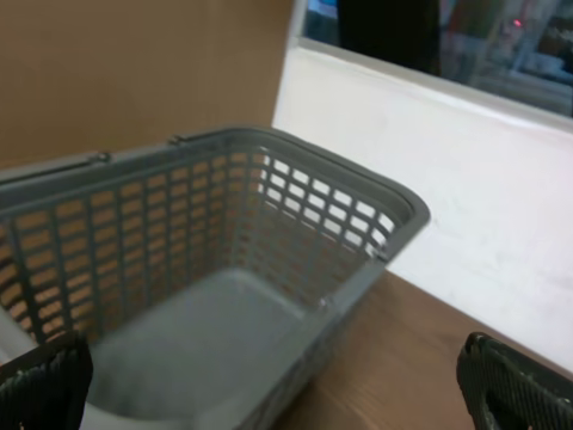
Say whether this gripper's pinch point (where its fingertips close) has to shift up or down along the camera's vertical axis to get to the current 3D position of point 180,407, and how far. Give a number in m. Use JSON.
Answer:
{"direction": "down", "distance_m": 0.193}

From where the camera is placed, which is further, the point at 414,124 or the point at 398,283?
the point at 398,283

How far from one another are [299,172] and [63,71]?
0.33 metres

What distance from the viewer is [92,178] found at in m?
0.38

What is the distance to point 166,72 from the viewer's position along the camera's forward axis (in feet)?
1.91

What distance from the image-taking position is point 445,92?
2.190 ft

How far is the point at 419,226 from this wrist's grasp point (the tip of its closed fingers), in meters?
0.35

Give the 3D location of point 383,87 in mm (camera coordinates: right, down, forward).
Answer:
(178, -233, 715)

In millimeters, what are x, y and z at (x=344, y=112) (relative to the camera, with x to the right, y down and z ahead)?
(114, -202, 774)

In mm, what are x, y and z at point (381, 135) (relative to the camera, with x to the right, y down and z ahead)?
(180, -151, 745)

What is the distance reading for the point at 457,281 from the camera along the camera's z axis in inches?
29.26

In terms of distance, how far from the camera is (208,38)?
620 millimetres

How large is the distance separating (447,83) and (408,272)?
36.7 centimetres

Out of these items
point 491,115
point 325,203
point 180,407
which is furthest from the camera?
point 491,115

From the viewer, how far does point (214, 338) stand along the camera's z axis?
544 millimetres

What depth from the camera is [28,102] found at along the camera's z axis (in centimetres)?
44.0

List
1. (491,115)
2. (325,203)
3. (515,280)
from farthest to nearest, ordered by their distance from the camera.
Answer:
1. (515,280)
2. (491,115)
3. (325,203)

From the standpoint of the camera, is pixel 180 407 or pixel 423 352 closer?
pixel 180 407

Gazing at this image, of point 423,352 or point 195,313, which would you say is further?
point 423,352

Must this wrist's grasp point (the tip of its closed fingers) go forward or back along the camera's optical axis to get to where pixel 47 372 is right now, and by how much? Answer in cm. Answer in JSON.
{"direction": "back", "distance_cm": 1.9}

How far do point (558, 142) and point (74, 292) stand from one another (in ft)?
2.27

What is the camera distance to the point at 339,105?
777 millimetres

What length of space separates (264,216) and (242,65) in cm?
30.3

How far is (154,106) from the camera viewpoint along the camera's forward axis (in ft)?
1.94

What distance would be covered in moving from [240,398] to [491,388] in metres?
0.15

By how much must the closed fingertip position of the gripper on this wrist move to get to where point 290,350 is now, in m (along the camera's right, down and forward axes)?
(0.007, 0.050, 0.144)

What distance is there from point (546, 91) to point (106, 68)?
2.117 feet
